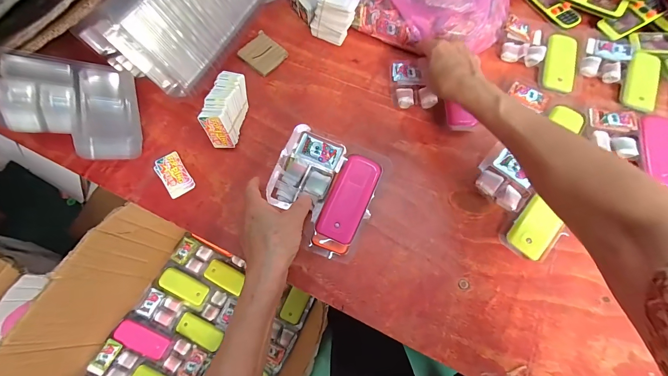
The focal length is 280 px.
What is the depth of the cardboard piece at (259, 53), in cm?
44.7
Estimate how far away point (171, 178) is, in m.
0.370
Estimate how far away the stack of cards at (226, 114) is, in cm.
38.0
